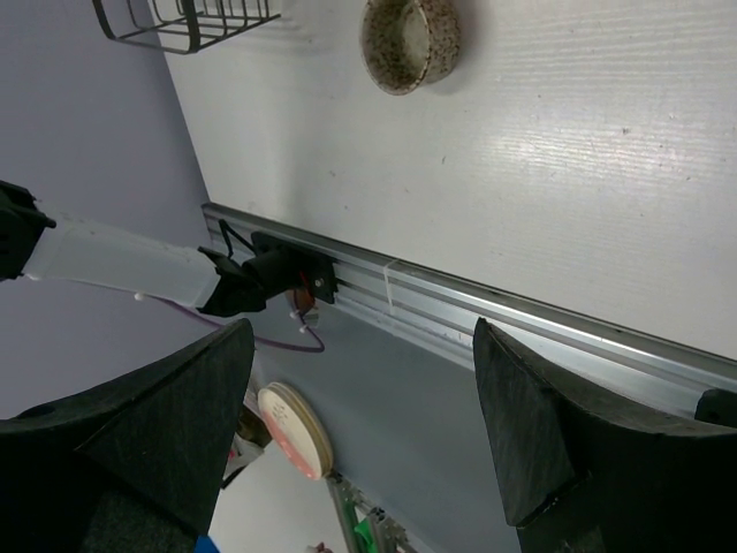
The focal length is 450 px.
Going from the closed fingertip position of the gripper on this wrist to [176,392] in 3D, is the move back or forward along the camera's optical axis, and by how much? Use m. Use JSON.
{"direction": "back", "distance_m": 0.056}

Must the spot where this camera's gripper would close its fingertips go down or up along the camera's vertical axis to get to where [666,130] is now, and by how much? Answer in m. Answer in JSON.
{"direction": "up", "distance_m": 0.100}

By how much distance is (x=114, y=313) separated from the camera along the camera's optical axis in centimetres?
78.9

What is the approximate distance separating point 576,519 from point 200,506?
8.2cm

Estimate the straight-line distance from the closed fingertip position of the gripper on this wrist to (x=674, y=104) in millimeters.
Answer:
227

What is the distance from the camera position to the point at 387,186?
17.73 inches

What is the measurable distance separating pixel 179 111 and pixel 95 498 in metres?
0.83

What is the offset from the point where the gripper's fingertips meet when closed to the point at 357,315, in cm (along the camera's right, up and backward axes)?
(-2.0, -3.4, -43.9)

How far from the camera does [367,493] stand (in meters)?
0.82

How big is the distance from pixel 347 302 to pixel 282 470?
3.195 feet

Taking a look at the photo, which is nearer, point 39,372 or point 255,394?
point 39,372

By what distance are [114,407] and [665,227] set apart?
0.30 metres

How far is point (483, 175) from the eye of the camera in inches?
14.23

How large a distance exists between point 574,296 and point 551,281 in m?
0.02

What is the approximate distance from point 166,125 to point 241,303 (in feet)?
1.31

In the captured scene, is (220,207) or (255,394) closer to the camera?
(220,207)

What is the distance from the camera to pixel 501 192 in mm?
355

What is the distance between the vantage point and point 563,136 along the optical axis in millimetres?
301

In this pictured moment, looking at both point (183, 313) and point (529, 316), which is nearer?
point (529, 316)

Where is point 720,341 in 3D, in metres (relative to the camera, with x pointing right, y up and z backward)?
(0.215, -0.042, -0.280)

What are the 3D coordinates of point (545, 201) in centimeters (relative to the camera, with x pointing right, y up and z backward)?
(12.3, 5.4, -33.0)

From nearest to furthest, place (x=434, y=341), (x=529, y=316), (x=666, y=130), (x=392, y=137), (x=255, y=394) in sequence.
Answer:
(x=666, y=130) < (x=529, y=316) < (x=392, y=137) < (x=434, y=341) < (x=255, y=394)

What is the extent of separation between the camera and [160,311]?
84.5cm

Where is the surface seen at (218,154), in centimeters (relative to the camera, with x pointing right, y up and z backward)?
(-25.0, 18.8, -71.2)

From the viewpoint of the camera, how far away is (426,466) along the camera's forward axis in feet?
2.03

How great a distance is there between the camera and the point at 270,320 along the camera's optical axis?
0.83 meters

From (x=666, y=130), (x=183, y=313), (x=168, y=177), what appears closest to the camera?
(x=666, y=130)
